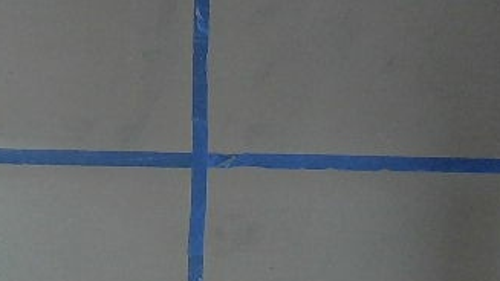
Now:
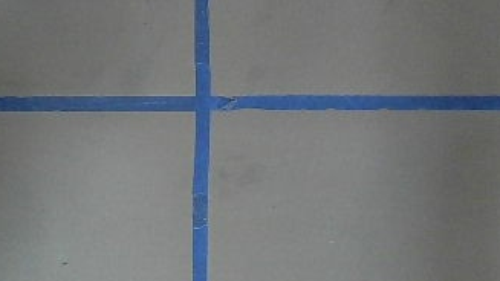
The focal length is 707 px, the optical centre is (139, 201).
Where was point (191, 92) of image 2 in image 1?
[188, 148]
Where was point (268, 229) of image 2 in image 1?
out of view
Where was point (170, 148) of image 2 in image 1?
[165, 206]
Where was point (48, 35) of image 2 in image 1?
[40, 87]
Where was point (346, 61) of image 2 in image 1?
[345, 120]
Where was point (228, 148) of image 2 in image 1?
[225, 207]
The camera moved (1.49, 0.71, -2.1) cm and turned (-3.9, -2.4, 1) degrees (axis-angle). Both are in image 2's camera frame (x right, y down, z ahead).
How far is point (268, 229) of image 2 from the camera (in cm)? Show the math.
Same point in image 1: out of view, so can't triangulate
Depth by eye ~ 49.0 cm
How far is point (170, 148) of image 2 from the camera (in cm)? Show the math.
Same point in image 1: (165, 206)
Lens distortion: small
Corrected for the turn = (165, 206) rotated by (3.9, 2.4, -1) degrees = (194, 157)
Disparity in x = 194 - 170 = 24 px
Pixels from centre = 194 - 139 = 55 px
Depth = (focal length * move right - pixels from centre * move ahead) / disparity = (707 * 1.49 - 55 * (-2.1)) / 24 = (1053.43 - (-115.5)) / 24 = 1168.93 / 24 = 48.7 cm
